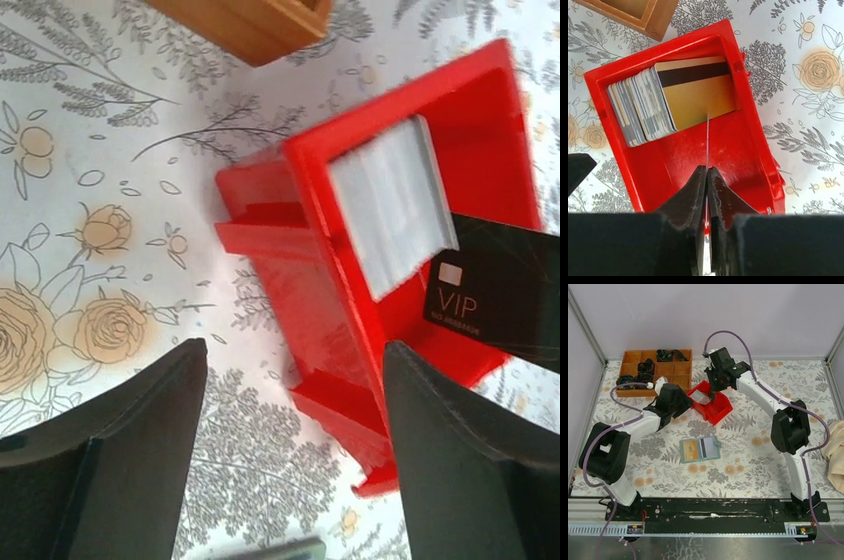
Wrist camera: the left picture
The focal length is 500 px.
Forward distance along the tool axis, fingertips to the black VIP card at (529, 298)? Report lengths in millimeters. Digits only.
42
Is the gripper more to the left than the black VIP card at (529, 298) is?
yes
